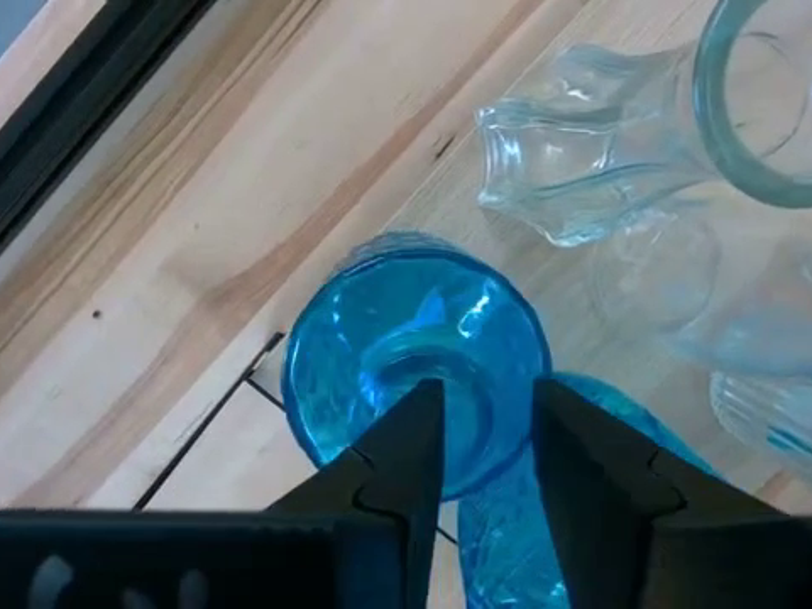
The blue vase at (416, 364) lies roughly two centimetres from the fingertips.
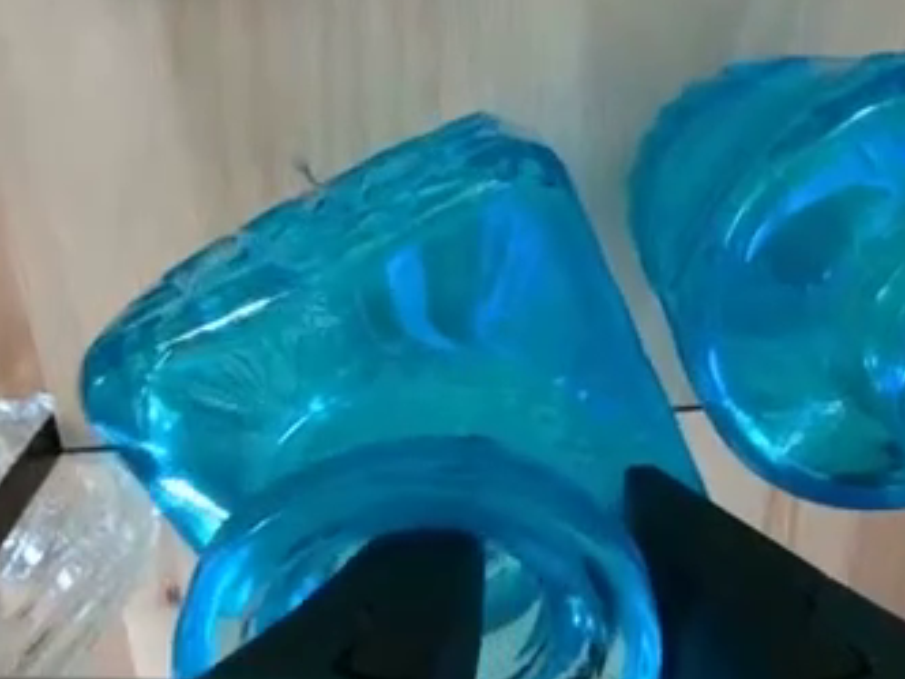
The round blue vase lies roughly five centimetres from the fingertips.
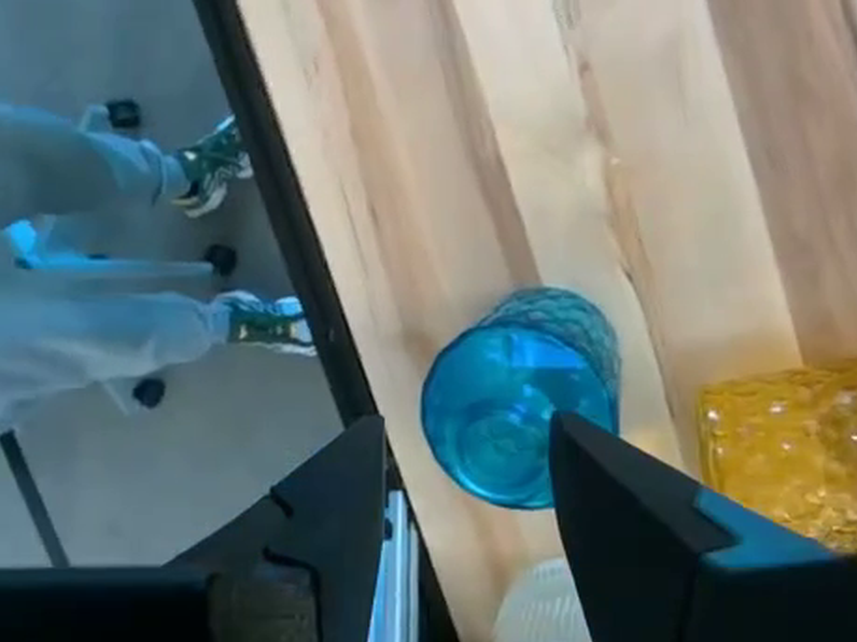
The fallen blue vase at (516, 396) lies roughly six centimetres from the fingertips.
